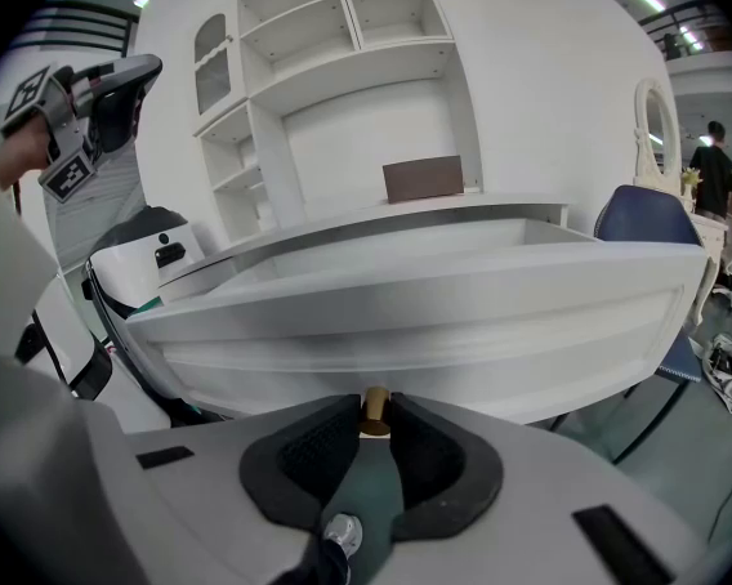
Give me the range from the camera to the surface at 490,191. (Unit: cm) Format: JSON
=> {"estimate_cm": 49.0}
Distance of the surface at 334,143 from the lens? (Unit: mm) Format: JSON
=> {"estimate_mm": 688}
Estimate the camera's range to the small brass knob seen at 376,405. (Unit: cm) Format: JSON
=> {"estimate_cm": 10.0}
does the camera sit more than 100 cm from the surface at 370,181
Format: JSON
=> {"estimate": false}
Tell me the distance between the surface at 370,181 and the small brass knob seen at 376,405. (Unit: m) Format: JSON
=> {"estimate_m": 0.829}
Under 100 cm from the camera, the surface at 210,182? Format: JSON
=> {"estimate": true}
